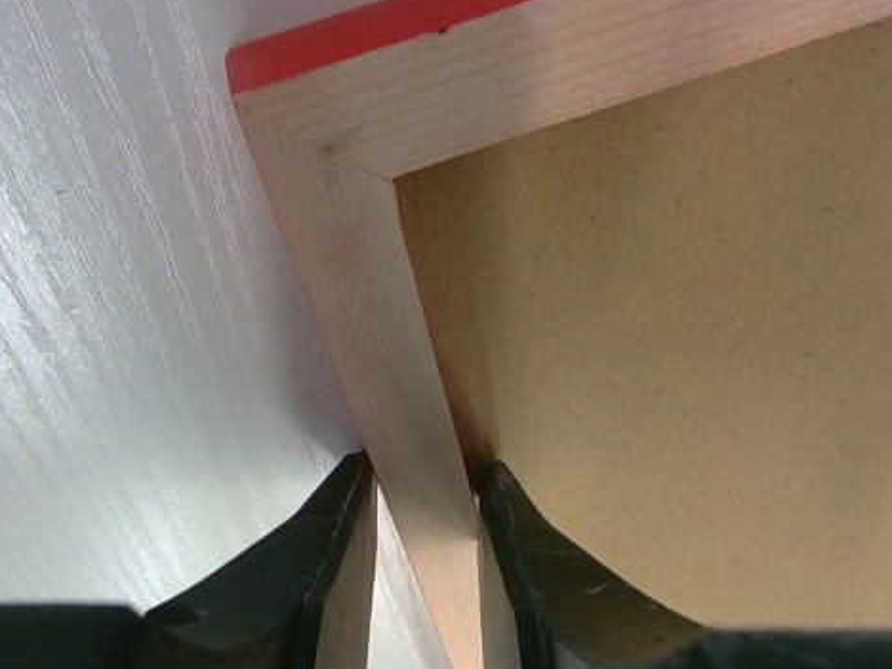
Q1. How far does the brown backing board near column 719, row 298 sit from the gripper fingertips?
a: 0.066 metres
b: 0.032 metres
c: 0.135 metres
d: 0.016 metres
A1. a

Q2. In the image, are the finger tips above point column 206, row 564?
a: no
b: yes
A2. b

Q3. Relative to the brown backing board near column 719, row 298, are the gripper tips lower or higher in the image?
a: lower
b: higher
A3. a

